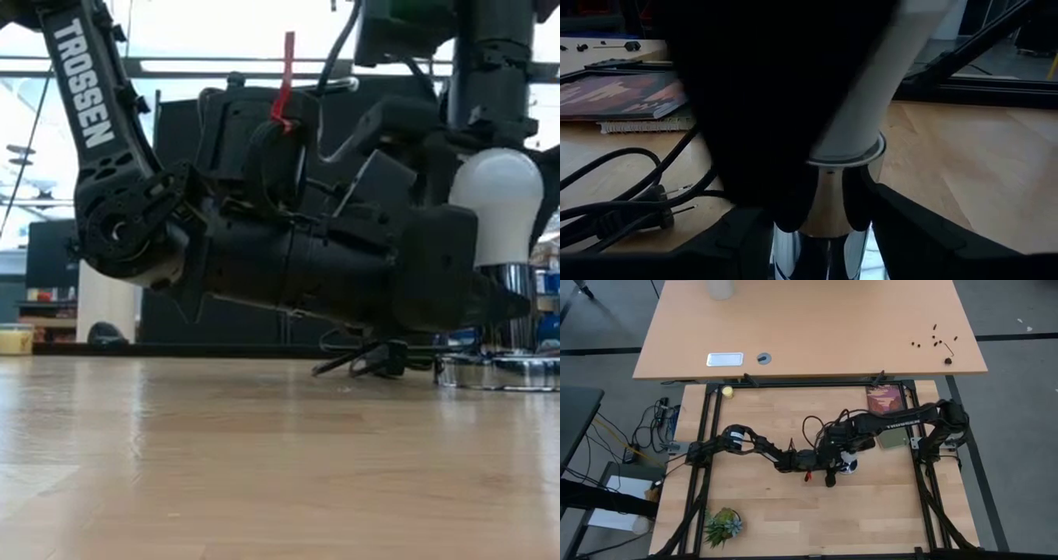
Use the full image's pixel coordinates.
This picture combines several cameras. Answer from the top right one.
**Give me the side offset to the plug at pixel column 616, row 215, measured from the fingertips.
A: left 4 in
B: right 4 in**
A

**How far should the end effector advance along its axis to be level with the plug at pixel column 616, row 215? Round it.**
1 in

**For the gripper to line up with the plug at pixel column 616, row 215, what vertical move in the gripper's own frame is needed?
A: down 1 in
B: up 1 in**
A

